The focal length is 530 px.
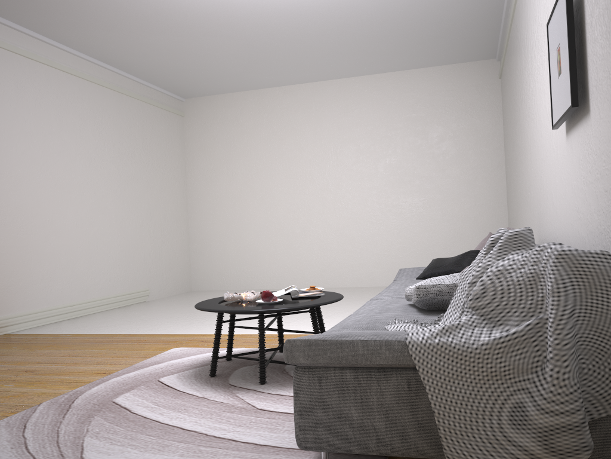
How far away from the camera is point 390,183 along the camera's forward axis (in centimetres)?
797

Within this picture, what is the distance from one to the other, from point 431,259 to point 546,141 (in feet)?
14.4

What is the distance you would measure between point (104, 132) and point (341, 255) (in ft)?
12.4

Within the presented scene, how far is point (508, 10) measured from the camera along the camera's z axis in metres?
5.76

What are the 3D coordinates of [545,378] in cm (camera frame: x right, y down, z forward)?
(62, 42, 150)

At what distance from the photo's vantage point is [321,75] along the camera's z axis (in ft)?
26.1

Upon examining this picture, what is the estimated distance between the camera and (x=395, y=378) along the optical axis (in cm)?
173

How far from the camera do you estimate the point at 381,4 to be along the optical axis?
554 centimetres

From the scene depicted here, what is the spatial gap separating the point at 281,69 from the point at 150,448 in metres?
6.27

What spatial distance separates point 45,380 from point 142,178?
4.70 meters

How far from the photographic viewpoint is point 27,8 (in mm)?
5215

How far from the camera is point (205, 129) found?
876cm

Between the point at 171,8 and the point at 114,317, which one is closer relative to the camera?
the point at 171,8

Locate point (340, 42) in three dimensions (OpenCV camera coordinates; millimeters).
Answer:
(171, -2336, 6601)

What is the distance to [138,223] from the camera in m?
7.51

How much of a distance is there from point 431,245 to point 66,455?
248 inches

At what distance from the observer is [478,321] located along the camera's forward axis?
1712mm

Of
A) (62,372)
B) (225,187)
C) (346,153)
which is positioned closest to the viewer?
(62,372)

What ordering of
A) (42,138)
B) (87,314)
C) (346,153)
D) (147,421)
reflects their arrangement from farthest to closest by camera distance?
(346,153) → (87,314) → (42,138) → (147,421)

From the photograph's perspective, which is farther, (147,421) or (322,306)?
(322,306)

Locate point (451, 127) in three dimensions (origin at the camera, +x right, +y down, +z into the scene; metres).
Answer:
(1.82, -1.50, 7.73)

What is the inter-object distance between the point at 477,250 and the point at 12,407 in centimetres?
319

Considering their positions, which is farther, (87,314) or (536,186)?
(87,314)
